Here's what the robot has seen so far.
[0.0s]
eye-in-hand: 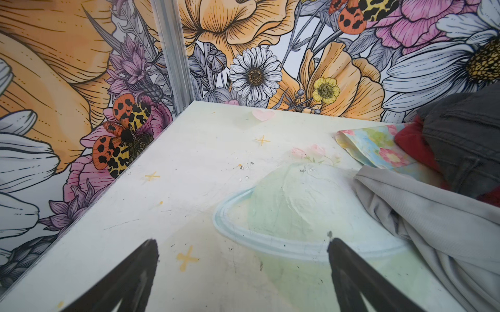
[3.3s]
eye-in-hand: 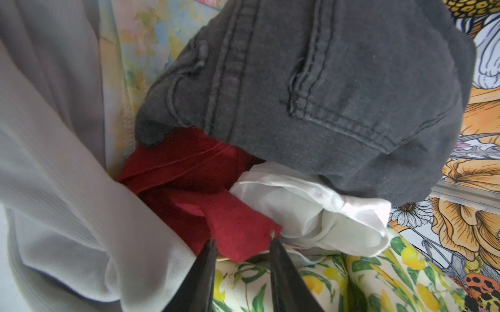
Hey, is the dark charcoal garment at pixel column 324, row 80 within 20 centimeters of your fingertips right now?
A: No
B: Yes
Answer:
B
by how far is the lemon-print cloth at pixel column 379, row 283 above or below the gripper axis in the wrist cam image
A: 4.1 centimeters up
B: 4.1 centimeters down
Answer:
B
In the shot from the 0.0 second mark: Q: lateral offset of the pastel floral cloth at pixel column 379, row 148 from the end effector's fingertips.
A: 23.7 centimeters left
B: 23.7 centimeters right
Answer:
B
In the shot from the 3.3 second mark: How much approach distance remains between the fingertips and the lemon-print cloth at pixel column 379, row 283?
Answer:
0.6 centimeters
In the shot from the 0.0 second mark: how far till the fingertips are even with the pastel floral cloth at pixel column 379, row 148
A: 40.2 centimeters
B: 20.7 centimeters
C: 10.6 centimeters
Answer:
B
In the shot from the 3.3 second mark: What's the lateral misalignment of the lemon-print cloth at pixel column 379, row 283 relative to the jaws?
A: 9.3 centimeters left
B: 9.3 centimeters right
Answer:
B
